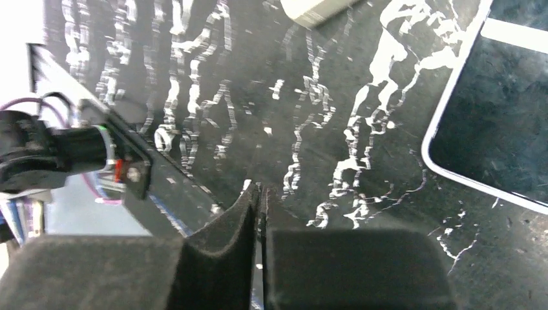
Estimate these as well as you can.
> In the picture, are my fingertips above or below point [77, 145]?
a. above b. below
b. below
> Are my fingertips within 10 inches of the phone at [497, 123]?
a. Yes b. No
a. Yes
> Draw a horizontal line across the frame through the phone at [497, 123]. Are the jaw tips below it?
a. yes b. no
a. yes
